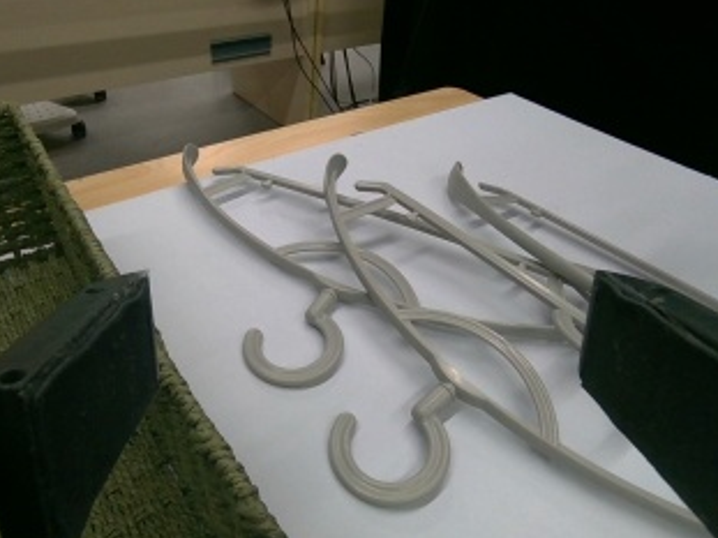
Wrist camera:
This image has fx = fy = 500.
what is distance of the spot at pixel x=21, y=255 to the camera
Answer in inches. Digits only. 13.6
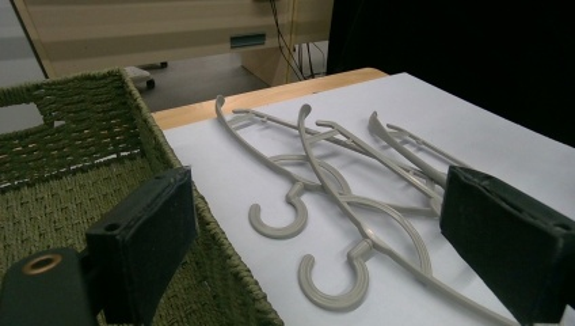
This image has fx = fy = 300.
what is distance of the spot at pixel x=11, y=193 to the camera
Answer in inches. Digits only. 12.3
